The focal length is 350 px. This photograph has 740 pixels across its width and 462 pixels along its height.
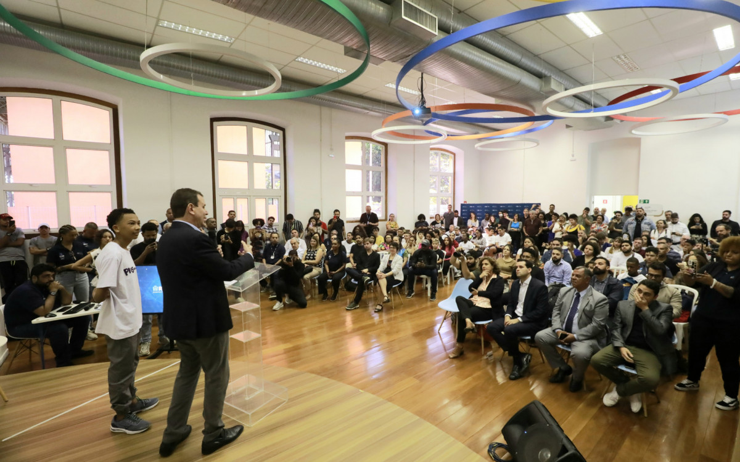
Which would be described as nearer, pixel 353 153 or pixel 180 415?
pixel 180 415

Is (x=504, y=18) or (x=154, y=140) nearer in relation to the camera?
(x=504, y=18)

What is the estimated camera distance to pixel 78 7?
5.16m

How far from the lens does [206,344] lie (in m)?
2.02

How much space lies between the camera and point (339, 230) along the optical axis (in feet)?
30.9

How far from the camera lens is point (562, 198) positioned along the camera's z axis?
12211 mm

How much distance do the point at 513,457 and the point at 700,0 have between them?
3.68m

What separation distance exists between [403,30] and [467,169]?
408 inches

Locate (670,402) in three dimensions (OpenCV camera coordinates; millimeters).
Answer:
(2678, 1530, 3127)

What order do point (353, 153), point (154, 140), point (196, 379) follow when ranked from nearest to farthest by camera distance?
point (196, 379)
point (154, 140)
point (353, 153)

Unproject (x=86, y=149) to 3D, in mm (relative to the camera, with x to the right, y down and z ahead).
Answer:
(-5795, -1655, 7164)

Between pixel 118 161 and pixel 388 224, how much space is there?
22.7ft

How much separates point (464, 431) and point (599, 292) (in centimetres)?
199

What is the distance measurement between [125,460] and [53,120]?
7457 millimetres

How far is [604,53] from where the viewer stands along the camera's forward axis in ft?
23.1

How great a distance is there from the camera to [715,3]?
2727mm

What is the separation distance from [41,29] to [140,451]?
6.45 meters

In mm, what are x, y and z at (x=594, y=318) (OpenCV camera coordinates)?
(2113, 820, 3301)

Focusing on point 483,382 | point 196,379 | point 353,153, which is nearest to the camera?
point 196,379

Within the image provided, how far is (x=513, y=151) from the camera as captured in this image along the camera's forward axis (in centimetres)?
1362

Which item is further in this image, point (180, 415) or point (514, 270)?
point (514, 270)

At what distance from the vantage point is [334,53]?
6930 mm

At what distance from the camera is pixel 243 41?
6375 millimetres
